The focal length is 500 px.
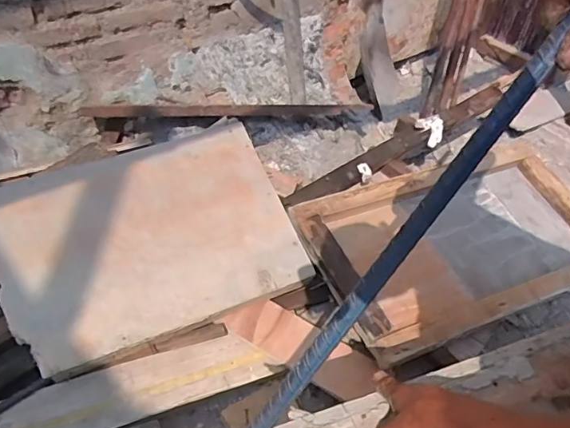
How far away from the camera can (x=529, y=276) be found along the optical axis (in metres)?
1.17

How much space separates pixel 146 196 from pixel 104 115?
0.903 feet

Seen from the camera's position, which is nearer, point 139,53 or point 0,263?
point 0,263

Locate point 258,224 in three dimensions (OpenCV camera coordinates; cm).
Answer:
(-5.7, 2.3, 105.9)

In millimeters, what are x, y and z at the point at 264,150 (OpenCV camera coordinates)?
(-54, -166, 1314)

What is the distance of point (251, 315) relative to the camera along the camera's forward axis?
102.5 centimetres

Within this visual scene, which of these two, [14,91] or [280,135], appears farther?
[280,135]

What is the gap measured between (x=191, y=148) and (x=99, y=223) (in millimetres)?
255

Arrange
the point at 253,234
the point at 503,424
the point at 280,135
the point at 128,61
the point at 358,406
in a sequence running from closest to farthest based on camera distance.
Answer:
1. the point at 503,424
2. the point at 358,406
3. the point at 253,234
4. the point at 128,61
5. the point at 280,135

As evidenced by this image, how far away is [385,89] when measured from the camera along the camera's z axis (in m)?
1.79

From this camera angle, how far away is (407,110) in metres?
1.81

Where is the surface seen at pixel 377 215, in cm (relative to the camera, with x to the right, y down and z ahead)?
(22.0, 0.5, 120.3)

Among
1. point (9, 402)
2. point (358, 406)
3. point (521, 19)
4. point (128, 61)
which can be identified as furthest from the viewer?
point (521, 19)

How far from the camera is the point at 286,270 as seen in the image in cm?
102.5

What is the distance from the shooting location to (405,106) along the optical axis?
6.018ft

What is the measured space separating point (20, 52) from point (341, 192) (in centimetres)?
75.1

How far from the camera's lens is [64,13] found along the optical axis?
1.05 meters

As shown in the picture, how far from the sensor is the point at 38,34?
104.2 cm

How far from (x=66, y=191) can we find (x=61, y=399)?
390 mm

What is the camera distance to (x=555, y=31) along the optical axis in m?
0.40

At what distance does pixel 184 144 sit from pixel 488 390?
777 millimetres

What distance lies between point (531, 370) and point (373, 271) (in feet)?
1.02

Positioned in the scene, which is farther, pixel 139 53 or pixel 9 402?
pixel 139 53
